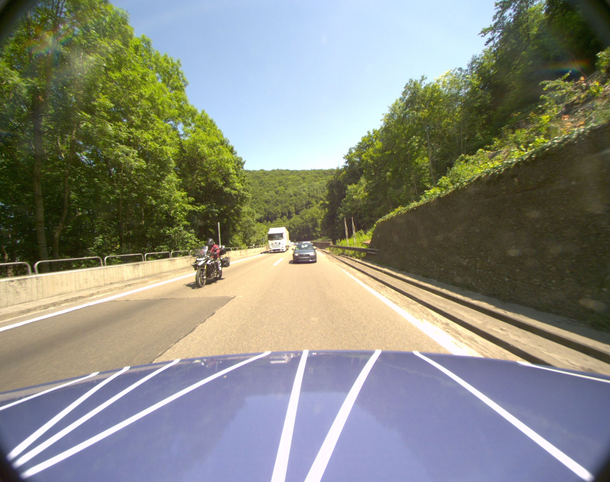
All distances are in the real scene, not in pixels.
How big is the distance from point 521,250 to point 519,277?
0.53 meters

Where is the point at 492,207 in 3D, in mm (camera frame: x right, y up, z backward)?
(4371, 843, -5035)

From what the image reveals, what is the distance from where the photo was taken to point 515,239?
4.24 metres

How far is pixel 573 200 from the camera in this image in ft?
11.4

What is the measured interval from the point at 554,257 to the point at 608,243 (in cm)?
62

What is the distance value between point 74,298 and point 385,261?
11.8 metres

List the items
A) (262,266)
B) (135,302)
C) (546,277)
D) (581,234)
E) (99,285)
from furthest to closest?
(262,266) → (99,285) → (135,302) → (546,277) → (581,234)

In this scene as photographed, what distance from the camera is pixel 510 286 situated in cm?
405

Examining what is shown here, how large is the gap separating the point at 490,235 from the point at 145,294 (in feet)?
34.4

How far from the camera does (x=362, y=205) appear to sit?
53.9 meters

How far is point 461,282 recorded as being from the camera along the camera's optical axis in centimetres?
523

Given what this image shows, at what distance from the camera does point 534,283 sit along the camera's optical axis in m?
3.66

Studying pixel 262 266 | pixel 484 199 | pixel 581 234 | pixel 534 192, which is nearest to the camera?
pixel 581 234

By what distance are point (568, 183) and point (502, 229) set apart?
48.3 inches

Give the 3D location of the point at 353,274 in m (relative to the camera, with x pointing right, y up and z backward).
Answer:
(2.27, -1.48, -10.29)

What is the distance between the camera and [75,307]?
6.34m

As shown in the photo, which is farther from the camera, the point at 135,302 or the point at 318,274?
the point at 318,274

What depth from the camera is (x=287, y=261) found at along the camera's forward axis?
60.0 ft

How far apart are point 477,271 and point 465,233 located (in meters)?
1.13

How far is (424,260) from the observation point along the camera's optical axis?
23.3ft

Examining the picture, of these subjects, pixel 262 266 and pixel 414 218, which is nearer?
pixel 414 218

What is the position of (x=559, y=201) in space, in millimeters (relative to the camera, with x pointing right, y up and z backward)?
(4324, 712, -3650)

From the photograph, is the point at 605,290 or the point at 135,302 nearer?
the point at 605,290
